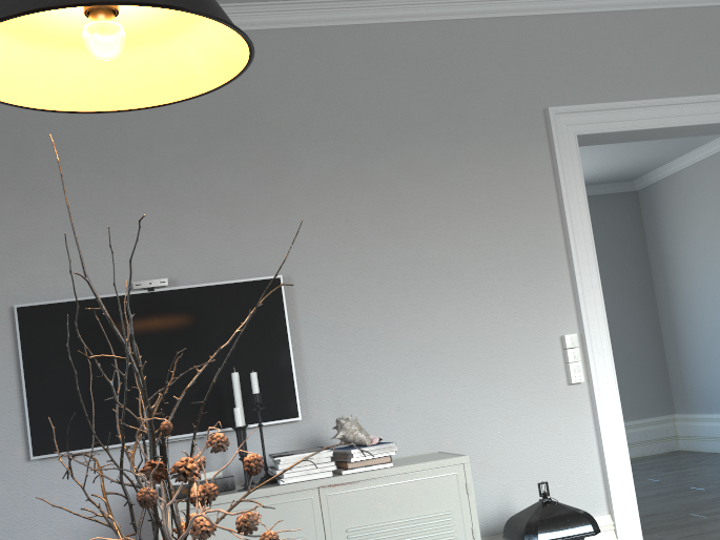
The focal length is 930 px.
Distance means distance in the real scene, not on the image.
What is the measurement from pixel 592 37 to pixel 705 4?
629 mm

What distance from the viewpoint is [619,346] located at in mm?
9231

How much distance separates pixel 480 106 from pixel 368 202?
0.70m

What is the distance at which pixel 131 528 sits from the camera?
3.67 m

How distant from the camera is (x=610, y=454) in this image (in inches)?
160

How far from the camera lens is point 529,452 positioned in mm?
4036

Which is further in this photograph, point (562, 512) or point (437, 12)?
point (437, 12)

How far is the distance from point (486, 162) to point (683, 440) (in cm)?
593

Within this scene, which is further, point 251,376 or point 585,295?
point 585,295

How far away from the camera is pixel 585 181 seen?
9.10m

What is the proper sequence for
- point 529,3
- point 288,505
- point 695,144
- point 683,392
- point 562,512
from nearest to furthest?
point 288,505
point 562,512
point 529,3
point 695,144
point 683,392

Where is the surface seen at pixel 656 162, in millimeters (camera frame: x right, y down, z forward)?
(2753, -999, 8659)

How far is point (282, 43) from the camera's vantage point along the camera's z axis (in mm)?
4093

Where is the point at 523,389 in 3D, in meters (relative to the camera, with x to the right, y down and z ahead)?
(0.72, 0.53, 4.08)

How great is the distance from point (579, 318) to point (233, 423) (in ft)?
5.25

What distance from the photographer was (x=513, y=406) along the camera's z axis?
405cm

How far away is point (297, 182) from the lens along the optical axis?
13.2 ft

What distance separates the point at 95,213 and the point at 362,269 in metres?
1.13

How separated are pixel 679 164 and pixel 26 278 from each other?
21.8ft

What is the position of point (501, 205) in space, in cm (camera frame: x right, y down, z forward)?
(64, -29, 418)

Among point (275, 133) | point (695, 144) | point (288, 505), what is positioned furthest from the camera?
point (695, 144)

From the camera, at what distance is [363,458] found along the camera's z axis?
342 cm

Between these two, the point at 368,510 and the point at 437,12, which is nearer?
the point at 368,510
